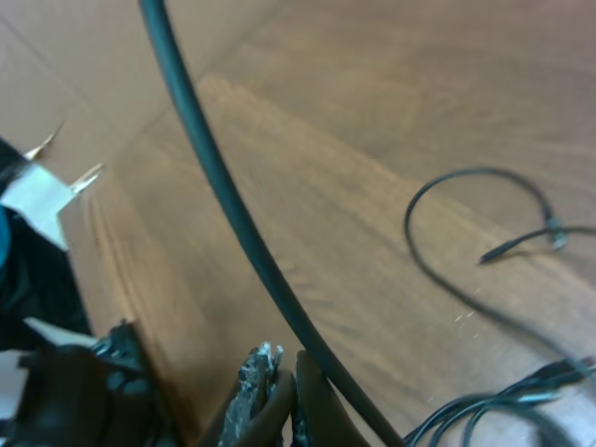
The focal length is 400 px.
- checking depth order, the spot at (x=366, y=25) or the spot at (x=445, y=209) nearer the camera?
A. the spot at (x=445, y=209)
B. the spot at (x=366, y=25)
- A. the spot at (x=445, y=209)
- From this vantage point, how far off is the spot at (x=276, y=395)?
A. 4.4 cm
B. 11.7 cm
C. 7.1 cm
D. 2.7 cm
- C. 7.1 cm
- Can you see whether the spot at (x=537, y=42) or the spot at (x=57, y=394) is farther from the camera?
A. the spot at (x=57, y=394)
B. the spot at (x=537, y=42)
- B. the spot at (x=537, y=42)
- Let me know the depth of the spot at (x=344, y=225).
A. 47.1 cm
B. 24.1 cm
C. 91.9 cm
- A. 47.1 cm
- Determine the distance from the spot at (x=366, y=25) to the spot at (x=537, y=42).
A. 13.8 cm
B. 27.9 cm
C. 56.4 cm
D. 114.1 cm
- B. 27.9 cm
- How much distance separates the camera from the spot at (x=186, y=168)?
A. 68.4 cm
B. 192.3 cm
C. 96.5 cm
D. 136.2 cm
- A. 68.4 cm
